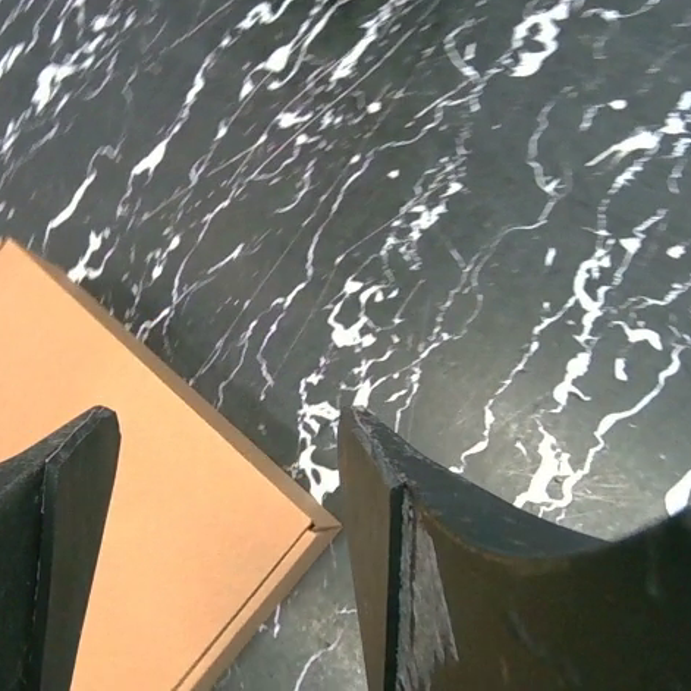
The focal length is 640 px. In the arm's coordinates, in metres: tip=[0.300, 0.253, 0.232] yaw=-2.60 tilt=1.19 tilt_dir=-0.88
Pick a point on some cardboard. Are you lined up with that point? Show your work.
Cardboard: pixel (217, 530)
Where the gripper would land if it went straight down: (375, 483)
Offset right in the picture ≈ -0.066 m
Offset up in the picture ≈ -0.024 m
Picture right, in the arm's axes = (cos(yaw), sin(yaw)) = (cos(-2.60), sin(-2.60)) = (-0.857, -0.516)
Picture up, in the arm's axes = (-sin(yaw), cos(yaw)) = (0.516, -0.857)
Move = offset right * picture right + offset up * picture up = -0.066 * (-0.857, -0.516) + (-0.024) * (0.516, -0.857) = (0.044, 0.055) m
Target = tip + move = (0.300, 0.253) + (0.044, 0.055) = (0.344, 0.308) m
Distance to move = sqrt(0.044^2 + 0.055^2) = 0.070 m
Lined up (within 0.02 m)? 0.070 >= 0.02, so no
